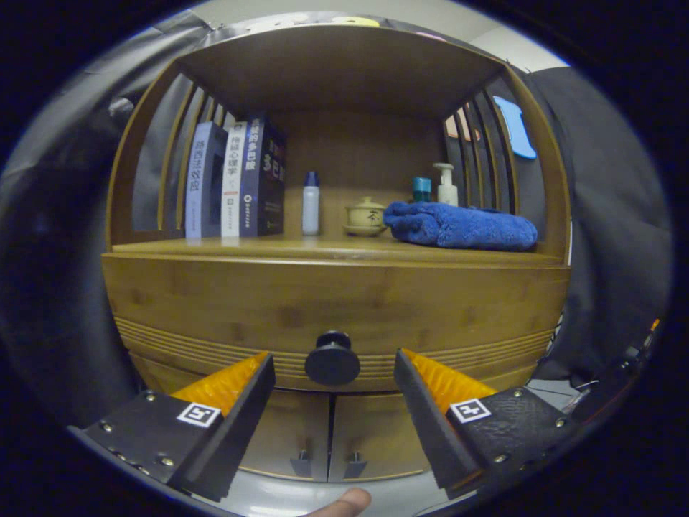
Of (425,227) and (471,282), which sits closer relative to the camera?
(471,282)

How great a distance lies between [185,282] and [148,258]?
0.162 ft

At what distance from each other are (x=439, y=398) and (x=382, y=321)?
3.45 inches

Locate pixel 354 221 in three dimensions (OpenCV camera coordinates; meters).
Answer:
(0.018, -0.076, 0.418)

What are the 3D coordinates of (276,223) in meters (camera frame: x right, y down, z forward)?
(-0.137, -0.082, 0.460)

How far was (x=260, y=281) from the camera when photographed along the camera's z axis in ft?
0.52

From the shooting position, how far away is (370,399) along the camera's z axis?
0.17m

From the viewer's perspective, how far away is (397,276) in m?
0.16

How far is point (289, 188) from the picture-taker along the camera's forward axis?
50.6 centimetres

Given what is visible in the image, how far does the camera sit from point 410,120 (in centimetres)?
49.5

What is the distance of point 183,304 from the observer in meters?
0.16

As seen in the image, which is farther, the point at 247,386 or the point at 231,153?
the point at 231,153

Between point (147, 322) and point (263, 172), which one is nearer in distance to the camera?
point (147, 322)

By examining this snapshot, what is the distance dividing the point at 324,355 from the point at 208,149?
1.329ft

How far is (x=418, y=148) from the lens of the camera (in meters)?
0.51

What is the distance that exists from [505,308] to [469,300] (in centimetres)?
4.7

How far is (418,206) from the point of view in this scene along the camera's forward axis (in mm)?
261
